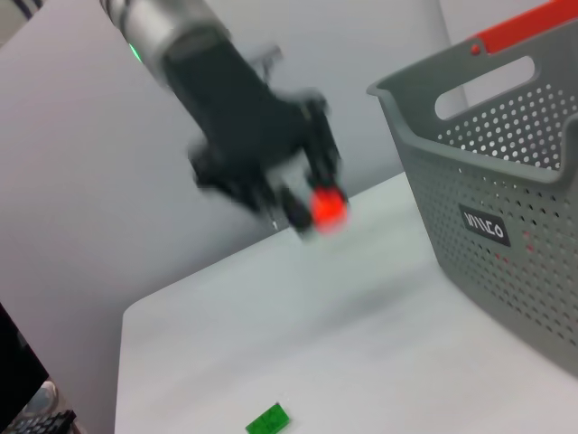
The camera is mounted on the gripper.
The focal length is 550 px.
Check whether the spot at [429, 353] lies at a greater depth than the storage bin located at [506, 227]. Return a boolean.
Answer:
true
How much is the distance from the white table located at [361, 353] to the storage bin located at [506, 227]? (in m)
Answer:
roughly 0.175 meters
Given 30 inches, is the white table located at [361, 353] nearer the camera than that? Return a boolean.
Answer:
true
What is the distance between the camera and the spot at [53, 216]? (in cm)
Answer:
roughly 73.2 centimeters
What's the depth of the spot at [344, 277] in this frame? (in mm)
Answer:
roughly 598 millimeters
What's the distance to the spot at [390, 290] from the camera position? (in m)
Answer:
roughly 0.536 meters
